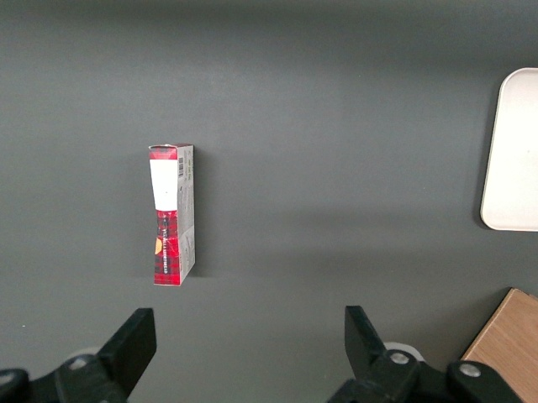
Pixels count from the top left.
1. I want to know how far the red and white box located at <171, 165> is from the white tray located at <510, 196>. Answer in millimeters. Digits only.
543
